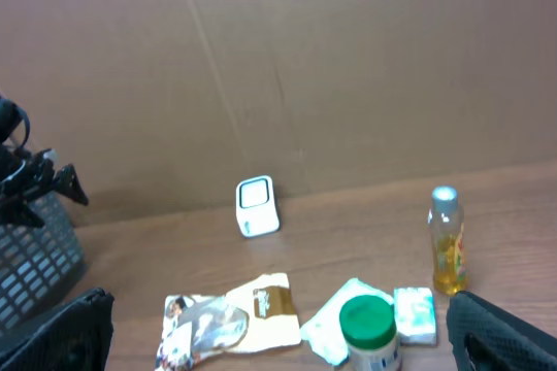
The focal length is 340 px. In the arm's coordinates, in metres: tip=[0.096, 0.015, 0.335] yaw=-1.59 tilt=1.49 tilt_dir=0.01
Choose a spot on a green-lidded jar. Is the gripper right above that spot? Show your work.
Green-lidded jar: at (367, 324)
Going straight down, the gripper lands: below the image
Offset right in the image ≈ 0.019 m
Offset up in the image ≈ 0.191 m
Image right, in the arm's axes = (cos(yaw), sin(yaw)) = (cos(-1.59), sin(-1.59)) = (-0.019, -1.000)
Image up, in the arm's axes = (-sin(yaw), cos(yaw)) = (1.000, -0.019)
Move = offset right × image right + offset up × image up = 0.019 × (-0.019, -1.000) + 0.191 × (1.000, -0.019) = (0.191, -0.023) m
Goal = tip + move = (0.096, 0.015) + (0.191, -0.023) = (0.287, -0.008) m
Distance to move = √(0.191² + (-0.023)²) = 0.192 m
Lined up (within 0.02 m)? 0.192 ≥ 0.02, so no
